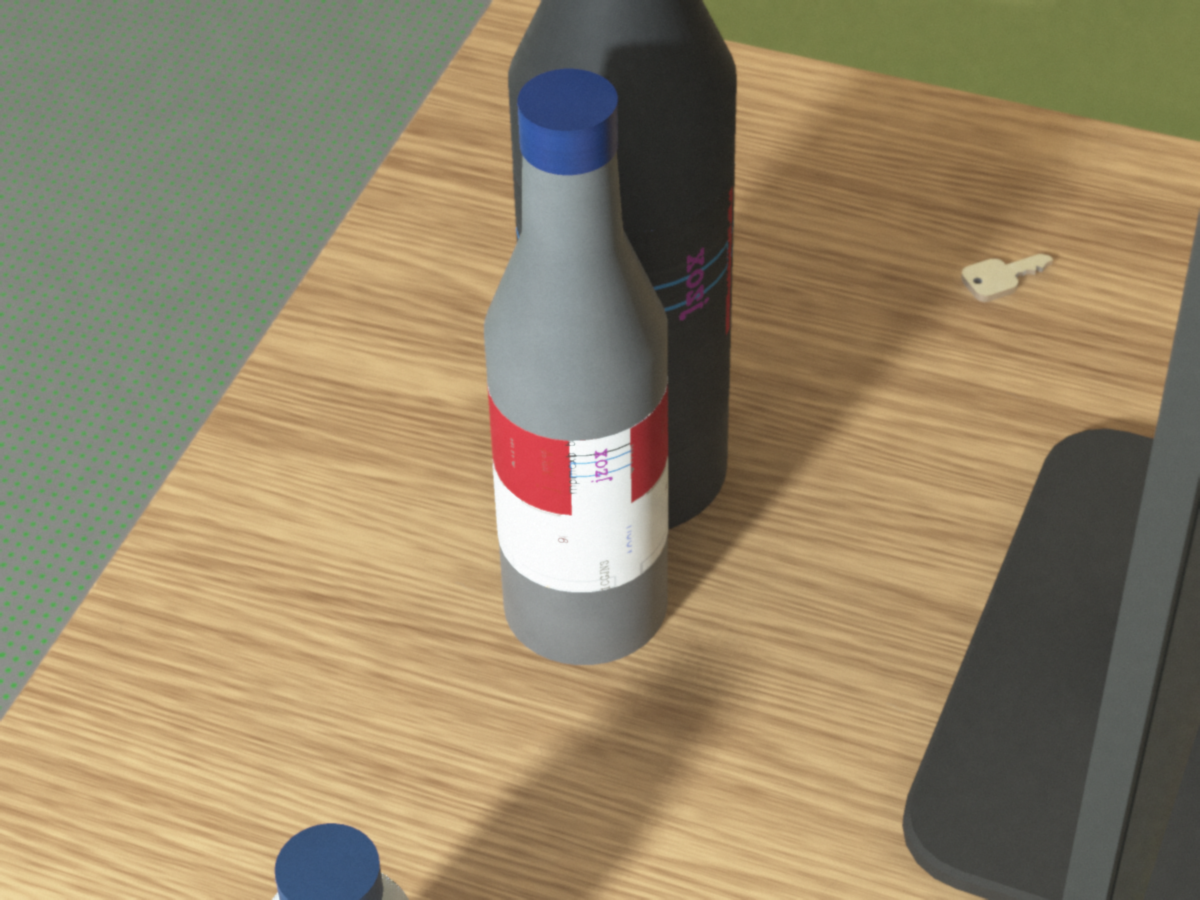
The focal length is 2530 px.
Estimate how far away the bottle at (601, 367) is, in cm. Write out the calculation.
Real size ≈ 5.9 cm
Endpoints: (486, 367), (667, 367)
Size in the image = 667 - 486 = 181 px
Depth = focal length × real size / size in the image = 2530 × 5.9 / 181 = 82.5 cm
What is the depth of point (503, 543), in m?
0.88
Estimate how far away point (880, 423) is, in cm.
98.4
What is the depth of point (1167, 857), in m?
0.83
